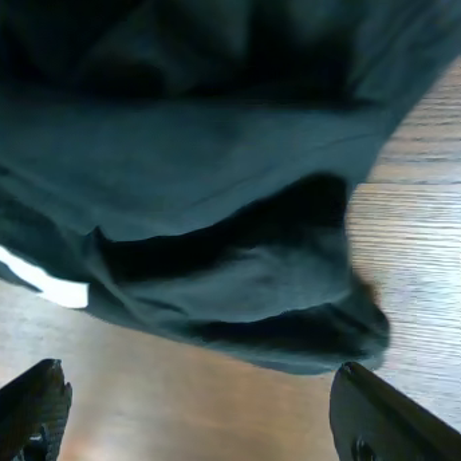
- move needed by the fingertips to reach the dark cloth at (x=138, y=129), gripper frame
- Left: 0.019 m; up: 0.041 m; forward: 0.065 m
